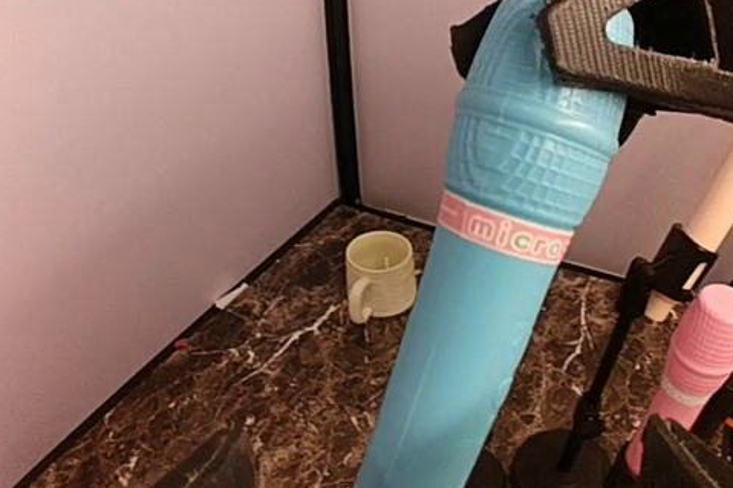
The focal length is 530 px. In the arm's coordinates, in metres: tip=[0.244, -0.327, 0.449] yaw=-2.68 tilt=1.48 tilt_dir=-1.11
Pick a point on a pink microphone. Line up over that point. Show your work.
Pink microphone: pixel (712, 337)
Going straight down, the gripper lands: below the picture
Error right in the picture ≈ 0.149 m
Error up in the picture ≈ 0.125 m
Picture right, in the arm's axes = (cos(yaw), sin(yaw)) = (cos(-2.68), sin(-2.68)) = (-0.895, -0.445)
Picture up, in the arm's axes = (-sin(yaw), cos(yaw)) = (0.445, -0.895)
Move = error right × picture right + error up × picture up = 0.149 × (-0.895, -0.445) + 0.125 × (0.445, -0.895) = (-0.078, -0.178) m
Target = tip + move = (0.244, -0.327) + (-0.078, -0.178) = (0.166, -0.505) m
Length of the move = √((-0.078)² + (-0.178)²) = 0.194 m
Already lined up (within 0.02 m)? 0.194 ≥ 0.02, so no
